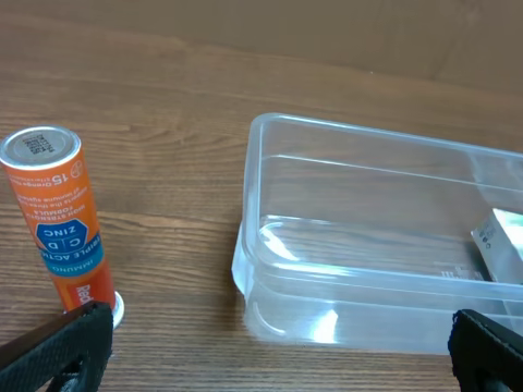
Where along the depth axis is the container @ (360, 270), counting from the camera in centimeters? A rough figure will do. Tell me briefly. Close to 17 cm.
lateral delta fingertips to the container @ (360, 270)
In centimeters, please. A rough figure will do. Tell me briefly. 4 cm right, more or less.
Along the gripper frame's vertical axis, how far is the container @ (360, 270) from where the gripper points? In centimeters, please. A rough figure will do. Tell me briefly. Move the gripper 4 cm down.
